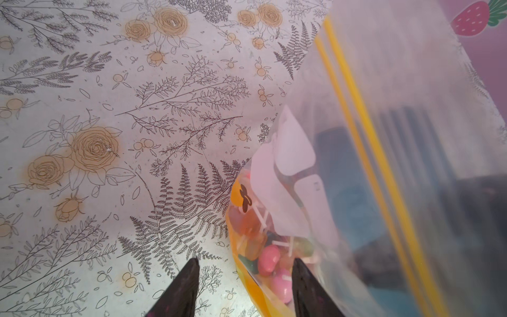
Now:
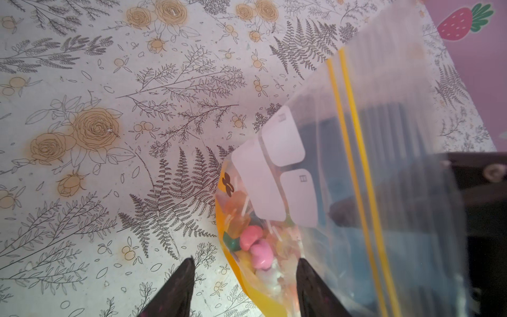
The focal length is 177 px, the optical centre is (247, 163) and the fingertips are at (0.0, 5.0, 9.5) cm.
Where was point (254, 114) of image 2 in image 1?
[259, 125]
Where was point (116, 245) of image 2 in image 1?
[116, 271]
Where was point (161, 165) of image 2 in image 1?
[163, 184]
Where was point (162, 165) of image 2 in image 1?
[164, 184]
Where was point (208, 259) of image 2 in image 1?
[213, 284]
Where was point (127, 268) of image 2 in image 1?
[128, 296]
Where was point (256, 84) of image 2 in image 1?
[260, 94]
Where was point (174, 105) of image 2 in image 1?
[175, 119]
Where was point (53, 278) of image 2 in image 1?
[51, 309]
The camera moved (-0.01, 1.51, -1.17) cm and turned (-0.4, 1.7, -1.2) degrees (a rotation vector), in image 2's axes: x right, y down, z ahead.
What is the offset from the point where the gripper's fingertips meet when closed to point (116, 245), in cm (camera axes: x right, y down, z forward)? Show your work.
Same point in image 1: (116, 271)
Lens distortion: small
With the camera's turn undone = (116, 271) rotated by (0.4, -1.7, 1.2) degrees = (106, 269)
Shift in y = 269 − 245 = 24 px
Pixels from centre = 269 − 163 = 106 px
Depth = (focal length × move down − pixels from centre × move ahead) / shift = (177 × 1.51 − 106 × (-1.17)) / 24 = (267.27 − (-124.02)) / 24 = 391.29 / 24 = 16.3 cm
Right of the camera ≈ -12.1 cm
Down from the camera ≈ 7.0 cm
Offset = (right, down, depth) − fingertips = (-12.1, 7.0, 16.3) − (0.0, 5.0, 9.5) = (-12.1, 2.0, 6.8) cm
Is that point where the fingertips would close? no
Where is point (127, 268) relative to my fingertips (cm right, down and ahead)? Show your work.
Same point in image 1: (128, 296)
Lens distortion: small
With the camera's turn undone = (128, 296) rotated by (0.4, -1.7, 1.2) degrees = (118, 294)
Shift in y = 294 − 268 = 26 px
Pixels from centre = 294 − 163 = 131 px
Depth = (focal length × move down − pixels from centre × move ahead) / shift = (177 × 1.51 − 131 × (-1.17)) / 26 = (267.27 − (-153.27)) / 26 = 420.54 / 26 = 16.2 cm
Right of the camera ≈ -11.0 cm
Down from the camera ≈ 9.0 cm
Offset = (right, down, depth) − fingertips = (-11.0, 9.0, 16.2) − (0.0, 5.0, 9.5) = (-11.0, 4.0, 6.7) cm
Is that point where the fingertips would close? no
